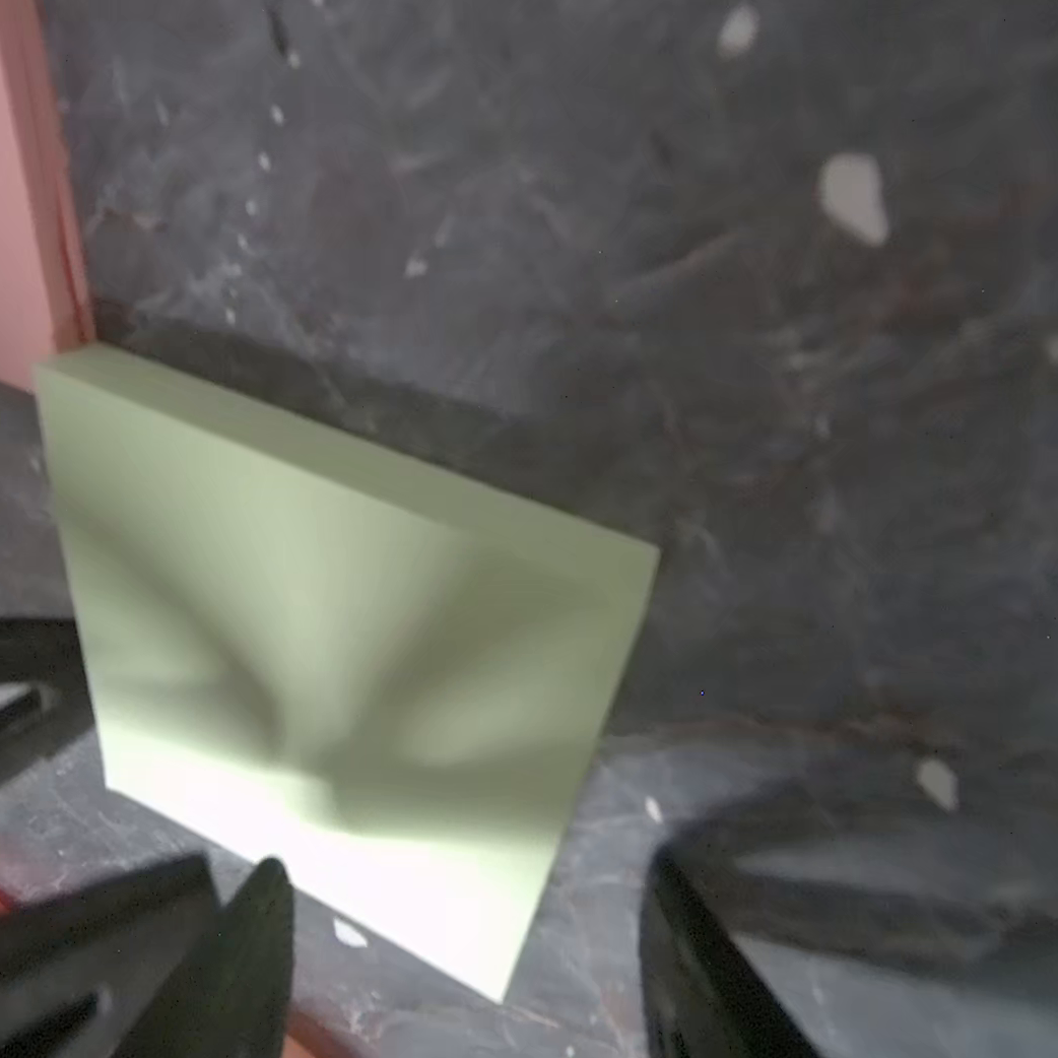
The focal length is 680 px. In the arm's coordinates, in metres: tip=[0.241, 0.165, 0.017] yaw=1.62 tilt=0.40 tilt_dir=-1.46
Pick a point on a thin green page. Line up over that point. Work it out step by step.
Thin green page: at (358, 634)
Going straight down, the gripper lands at: (483, 883)
Gap right in the image ≈ -0.016 m
Gap up in the image ≈ 0.037 m
Image right, in the arm's axes = (cos(yaw), sin(yaw)) = (cos(1.62), sin(1.62)) = (-0.049, 0.999)
Image up, in the arm's axes = (-sin(yaw), cos(yaw)) = (-0.999, -0.049)
Move = gap right × image right + gap up × image up = -0.016 × (-0.049, 0.999) + 0.037 × (-0.999, -0.049) = (-0.036, -0.018) m
New position = tip + move = (0.241, 0.165) + (-0.036, -0.018) = (0.205, 0.147) m
Distance to move = √((-0.036)² + (-0.018)²) = 0.040 m
Lined up before moving (within 0.02 m)? 0.040 ≥ 0.02, so no
